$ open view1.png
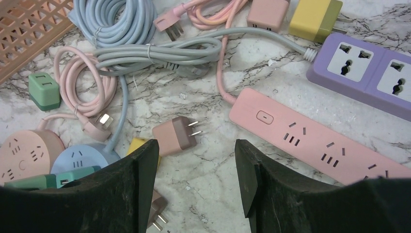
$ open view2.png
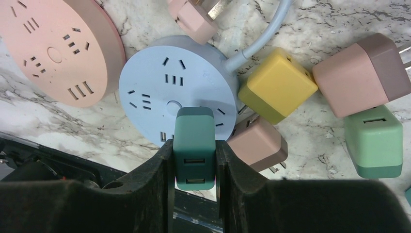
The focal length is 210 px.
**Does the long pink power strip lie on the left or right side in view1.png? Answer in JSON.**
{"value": "right"}

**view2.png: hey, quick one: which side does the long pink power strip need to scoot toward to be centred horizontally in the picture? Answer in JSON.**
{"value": "right"}

